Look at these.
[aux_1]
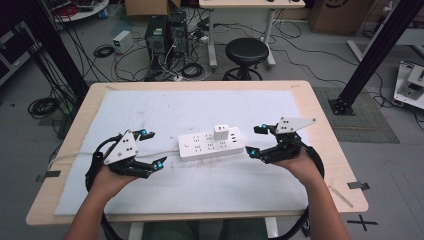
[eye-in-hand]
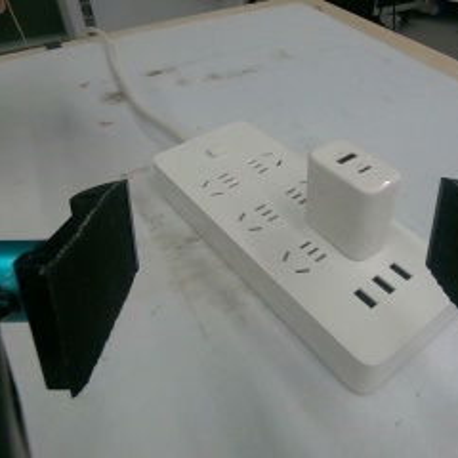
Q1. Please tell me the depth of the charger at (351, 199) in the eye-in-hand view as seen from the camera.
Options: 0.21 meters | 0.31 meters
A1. 0.21 meters

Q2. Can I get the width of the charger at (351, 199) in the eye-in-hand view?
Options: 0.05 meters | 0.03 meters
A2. 0.05 meters

